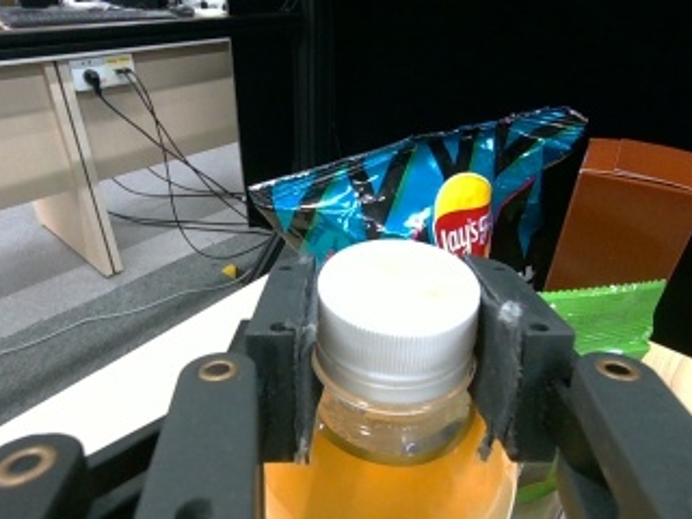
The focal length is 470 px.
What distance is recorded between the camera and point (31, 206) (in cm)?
194.6

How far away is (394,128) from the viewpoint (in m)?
1.201

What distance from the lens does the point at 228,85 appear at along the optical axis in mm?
1591

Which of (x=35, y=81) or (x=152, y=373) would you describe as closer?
(x=152, y=373)

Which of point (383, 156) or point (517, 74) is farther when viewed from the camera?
point (517, 74)

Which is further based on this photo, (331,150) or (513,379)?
(331,150)

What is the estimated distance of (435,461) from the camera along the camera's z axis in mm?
76

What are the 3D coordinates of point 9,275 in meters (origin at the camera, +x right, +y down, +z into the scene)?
(-1.130, 0.055, 1.576)

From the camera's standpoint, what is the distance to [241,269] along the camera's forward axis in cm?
164.2

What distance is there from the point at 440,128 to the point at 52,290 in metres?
1.305

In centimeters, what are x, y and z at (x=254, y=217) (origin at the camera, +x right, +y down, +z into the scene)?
(-30.1, -13.8, 154.6)

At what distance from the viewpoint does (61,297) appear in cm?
149.1

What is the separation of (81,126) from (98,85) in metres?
0.124

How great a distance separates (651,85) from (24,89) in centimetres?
140.7

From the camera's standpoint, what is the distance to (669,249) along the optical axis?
0.654 ft

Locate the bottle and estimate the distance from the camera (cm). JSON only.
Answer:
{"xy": [390, 431], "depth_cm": 7.5}

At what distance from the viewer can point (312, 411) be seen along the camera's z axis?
0.075 meters

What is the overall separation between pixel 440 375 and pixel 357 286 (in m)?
0.020
